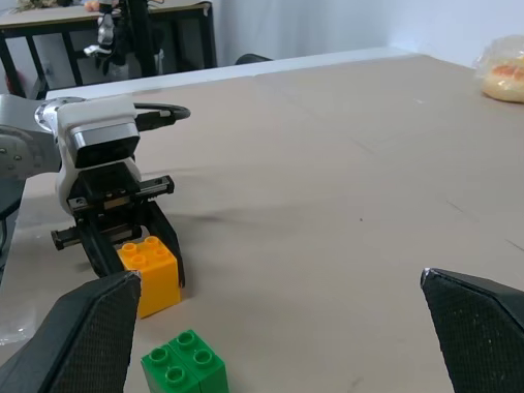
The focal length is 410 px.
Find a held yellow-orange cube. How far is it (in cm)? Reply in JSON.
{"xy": [150, 274], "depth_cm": 25.9}
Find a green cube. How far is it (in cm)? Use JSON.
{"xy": [184, 382], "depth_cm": 18.8}
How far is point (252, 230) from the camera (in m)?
0.350
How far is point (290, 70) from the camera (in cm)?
83.9
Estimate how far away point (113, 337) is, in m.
0.082
